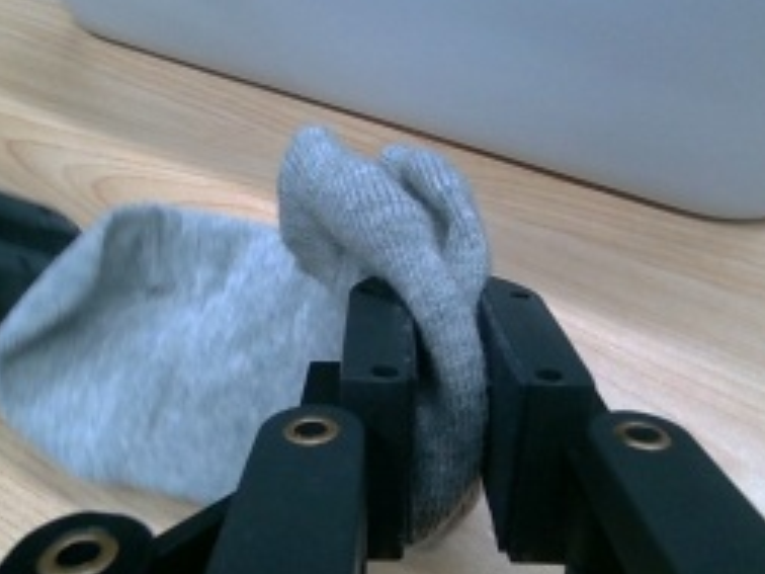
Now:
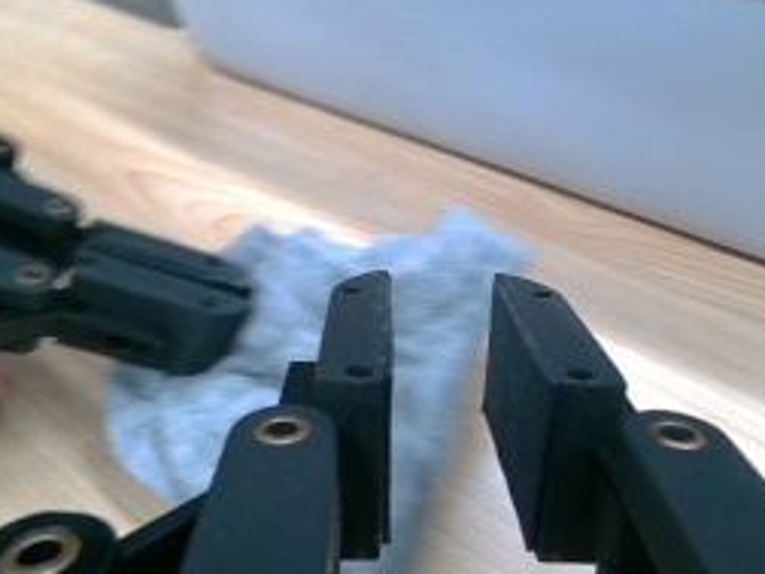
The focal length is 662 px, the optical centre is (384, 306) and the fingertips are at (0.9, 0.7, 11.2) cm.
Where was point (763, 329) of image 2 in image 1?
[599, 248]
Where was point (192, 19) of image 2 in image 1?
out of view
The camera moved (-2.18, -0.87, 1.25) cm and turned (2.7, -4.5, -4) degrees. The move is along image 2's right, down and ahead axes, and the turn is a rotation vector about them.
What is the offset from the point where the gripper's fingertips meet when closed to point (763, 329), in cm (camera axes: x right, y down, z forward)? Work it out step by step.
Match in image 1: (599, 248)
Lens distortion: small
With the camera's turn undone = (599, 248) rotated by (-2.7, 4.5, 4) degrees = (660, 295)
Shift in x = 660 - 763 = -103 px
Pixels from centre = 660 - 384 = 276 px
Depth = (focal length * move right - pixels from centre * move ahead) / shift = (662 * (-2.18) - 276 * 1.25) / (-103) = (-1443.16 - 345) / (-103) = -1788.16 / (-103) = 17.4 cm
Right of the camera = (x - centre x) * depth / focal length = (763 - 384) * 17.4 / 662 = 10.0 cm
Down from the camera = (y - centre y) * depth / focal length = (329 - 306) * 17.4 / 662 = 0.6 cm
Offset = (right, down, depth) - fingertips = (10.0, 0.6, 17.4) - (0.9, 0.7, 11.2) = (9.1, -0.1, 6.2) cm
Between the fingers? no
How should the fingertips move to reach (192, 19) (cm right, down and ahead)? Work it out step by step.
Match in image 1: out of view, so can't triangulate
Depth by eye ≈ 25.7 cm
Right of the camera = (x - centre x) * depth / focal length = (192 - 384) * 25.7 / 662 = -7.5 cm
Down from the camera = (y - centre y) * depth / focal length = (19 - 306) * 25.7 / 662 = -11.1 cm
Offset = (right, down, depth) - fingertips = (-7.5, -11.1, 25.7) - (0.9, 0.7, 11.2) = (-8.4, -11.8, 14.5) cm
Between the fingers? no
